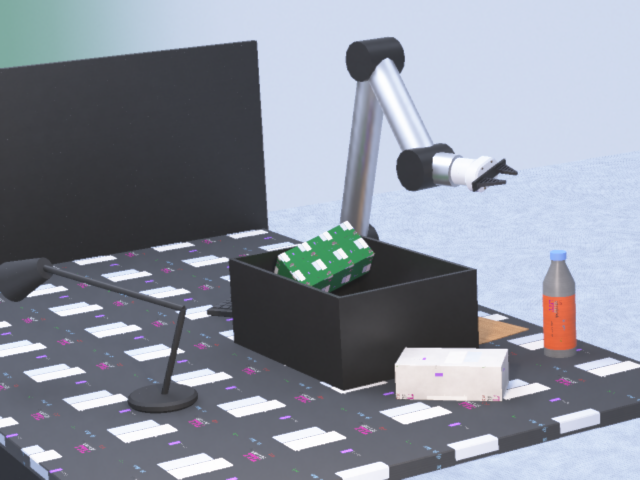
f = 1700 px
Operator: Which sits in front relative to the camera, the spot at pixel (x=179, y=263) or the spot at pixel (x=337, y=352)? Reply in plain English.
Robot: That would be the spot at pixel (x=337, y=352).
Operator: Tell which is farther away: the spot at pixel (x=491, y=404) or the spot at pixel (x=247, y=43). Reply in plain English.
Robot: It would be the spot at pixel (x=247, y=43).
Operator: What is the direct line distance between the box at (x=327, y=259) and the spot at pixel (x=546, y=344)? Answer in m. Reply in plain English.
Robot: Somewhere around 0.45 metres.
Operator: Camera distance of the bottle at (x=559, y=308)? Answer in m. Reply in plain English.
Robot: About 3.11 metres.
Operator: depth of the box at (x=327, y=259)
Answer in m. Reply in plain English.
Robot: 3.26 metres from the camera.
